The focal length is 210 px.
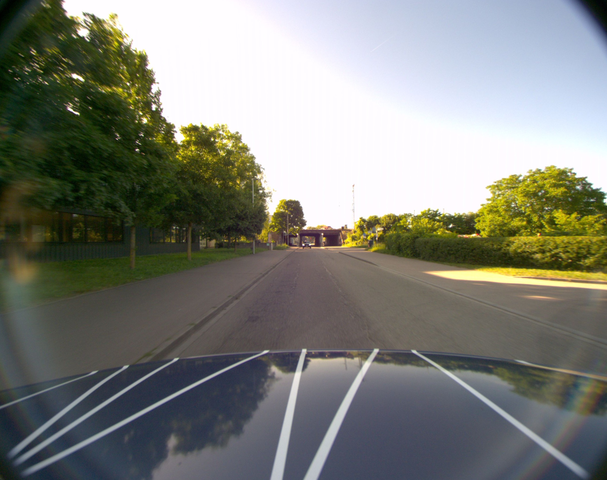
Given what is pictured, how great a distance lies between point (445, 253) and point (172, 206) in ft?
57.1

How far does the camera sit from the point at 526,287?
7.68m

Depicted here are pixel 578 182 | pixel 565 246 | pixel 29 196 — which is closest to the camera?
pixel 29 196

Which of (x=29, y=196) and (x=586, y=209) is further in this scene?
(x=586, y=209)

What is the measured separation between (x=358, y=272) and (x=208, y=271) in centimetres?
803

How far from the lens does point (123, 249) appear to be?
14.7 metres

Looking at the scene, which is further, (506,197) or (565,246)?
(506,197)

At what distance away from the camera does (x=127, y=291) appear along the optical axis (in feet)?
22.2

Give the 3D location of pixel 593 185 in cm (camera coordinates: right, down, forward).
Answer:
(4267, -843, 3153)

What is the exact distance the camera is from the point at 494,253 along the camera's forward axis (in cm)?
1188

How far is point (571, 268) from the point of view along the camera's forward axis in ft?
32.7

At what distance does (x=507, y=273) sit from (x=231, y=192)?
50.3 feet

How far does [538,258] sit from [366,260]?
9625mm

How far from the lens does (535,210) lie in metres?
33.7

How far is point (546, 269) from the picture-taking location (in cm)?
1043

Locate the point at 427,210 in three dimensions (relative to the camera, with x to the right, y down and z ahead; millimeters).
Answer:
(39926, -10338, 69330)

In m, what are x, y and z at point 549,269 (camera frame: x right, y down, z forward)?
(11.89, 1.33, 10.35)

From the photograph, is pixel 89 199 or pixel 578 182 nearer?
pixel 89 199

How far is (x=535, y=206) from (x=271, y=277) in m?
48.7

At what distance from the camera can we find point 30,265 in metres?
8.92

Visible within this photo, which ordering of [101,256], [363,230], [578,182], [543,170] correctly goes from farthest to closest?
[363,230] > [543,170] > [578,182] > [101,256]

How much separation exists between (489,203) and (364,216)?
3081cm

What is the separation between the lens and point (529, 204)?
111ft
